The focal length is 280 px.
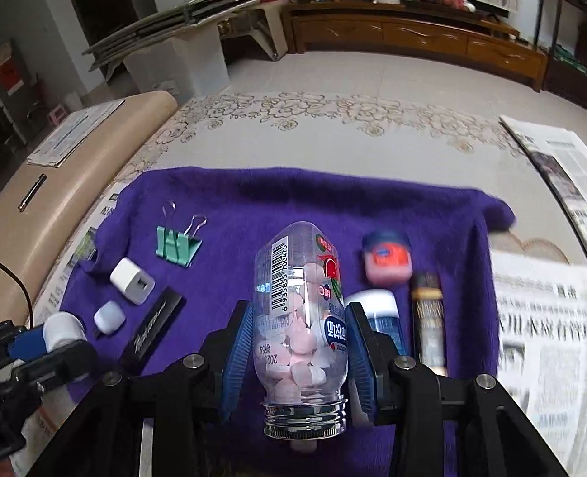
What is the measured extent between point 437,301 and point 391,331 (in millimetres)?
51

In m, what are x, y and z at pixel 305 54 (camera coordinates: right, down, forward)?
(0.073, -1.252, 1.601)

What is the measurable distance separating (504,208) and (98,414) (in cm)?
26.4

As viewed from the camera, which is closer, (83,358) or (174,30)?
(83,358)

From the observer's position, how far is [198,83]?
4.060 feet

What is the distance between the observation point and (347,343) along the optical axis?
9.8cm

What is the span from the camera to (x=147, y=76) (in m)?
1.22

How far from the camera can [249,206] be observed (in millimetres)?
246

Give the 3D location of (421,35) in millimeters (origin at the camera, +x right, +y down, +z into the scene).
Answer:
(782, -1253, 1245)

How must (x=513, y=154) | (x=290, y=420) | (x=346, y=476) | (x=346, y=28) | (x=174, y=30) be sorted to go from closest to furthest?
(x=290, y=420) < (x=346, y=476) < (x=513, y=154) < (x=174, y=30) < (x=346, y=28)

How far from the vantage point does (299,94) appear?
1.257 ft

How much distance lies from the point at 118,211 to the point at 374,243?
0.789 feet

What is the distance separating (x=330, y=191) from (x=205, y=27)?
136.5cm

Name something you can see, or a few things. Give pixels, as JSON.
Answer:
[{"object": "clear candy bottle", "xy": [300, 314]}]

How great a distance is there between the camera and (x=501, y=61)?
3.659 feet

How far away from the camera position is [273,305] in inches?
3.88

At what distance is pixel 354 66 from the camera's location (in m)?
1.39

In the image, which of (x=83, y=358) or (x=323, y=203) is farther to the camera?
(x=323, y=203)
